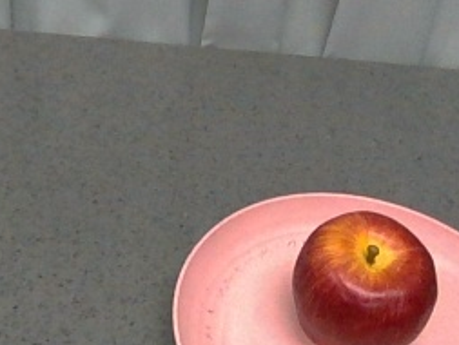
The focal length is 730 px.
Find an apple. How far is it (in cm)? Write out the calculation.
Location: (365, 273)
Edges: (310, 339), (415, 234)
Span in the image = √((415 − 310)² + (339 − 234)²) = 148 px
Physical span ≈ 8.5 cm
Distance from the camera = focal length × physical span ÷ span in the image = 730 × 8.5 ÷ 148 = 41.9 cm
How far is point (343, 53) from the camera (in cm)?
74.3
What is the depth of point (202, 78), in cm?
69.9
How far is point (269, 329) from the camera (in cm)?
44.0
